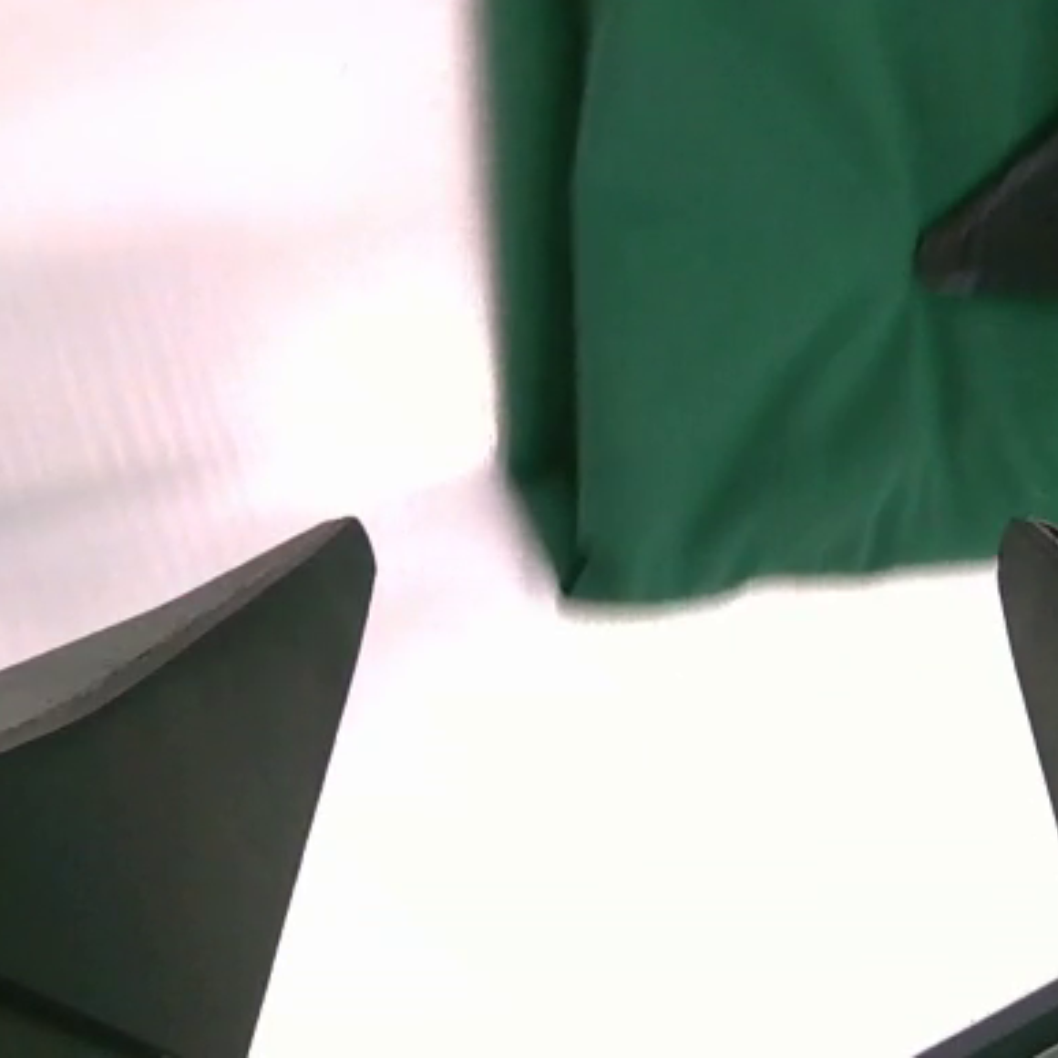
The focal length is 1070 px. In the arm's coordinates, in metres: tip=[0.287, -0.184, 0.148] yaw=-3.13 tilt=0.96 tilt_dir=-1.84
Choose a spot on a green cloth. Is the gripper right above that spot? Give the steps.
Green cloth: at (791, 6)
Going straight down, the gripper lands at: (471, 508)
Offset right in the picture ≈ 0.079 m
Offset up in the picture ≈ 0.132 m
Picture right, in the arm's axes = (cos(yaw), sin(yaw)) = (cos(-3.13), sin(-3.13)) = (-1.000, -0.012)
Picture up, in the arm's axes = (-sin(yaw), cos(yaw)) = (0.012, -1.000)
Move = offset right × picture right + offset up × picture up = 0.079 × (-1.000, -0.012) + 0.132 × (0.012, -1.000) = (-0.077, -0.133) m
Goal = tip + move = (0.287, -0.184) + (-0.077, -0.133) = (0.210, -0.317) m
Length of the move = √((-0.077)² + (-0.133)²) = 0.154 m
Lined up (within 0.02 m)? 0.154 ≥ 0.02, so no
